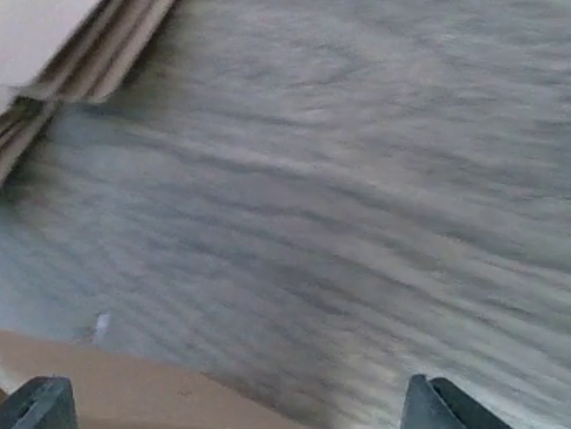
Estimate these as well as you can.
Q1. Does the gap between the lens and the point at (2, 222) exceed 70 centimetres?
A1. no

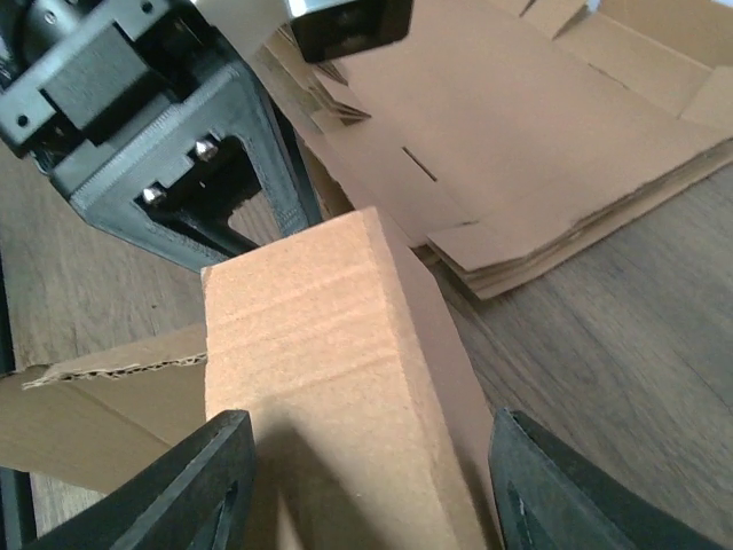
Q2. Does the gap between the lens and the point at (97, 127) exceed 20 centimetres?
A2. no

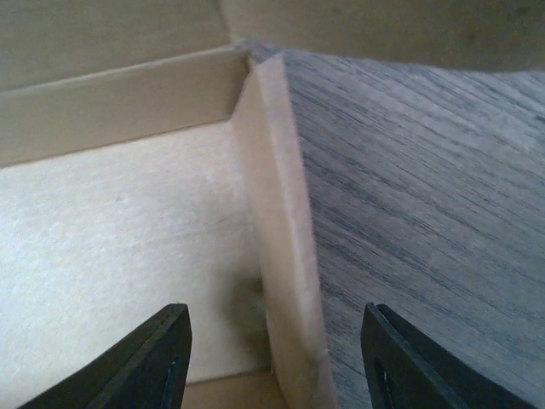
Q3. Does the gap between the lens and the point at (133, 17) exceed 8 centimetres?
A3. yes

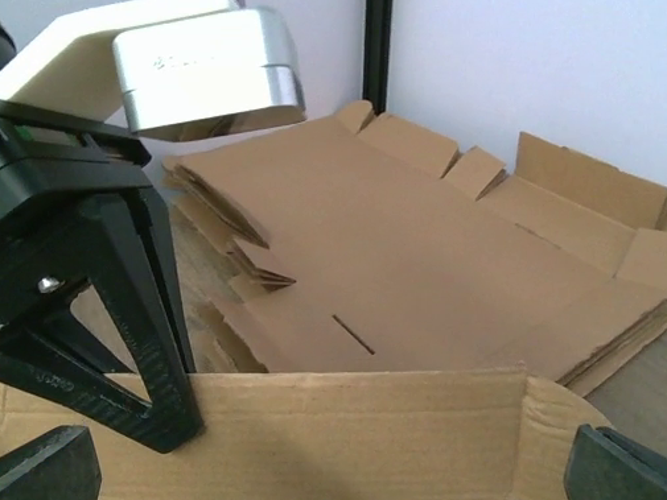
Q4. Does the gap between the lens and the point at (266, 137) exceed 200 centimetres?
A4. no

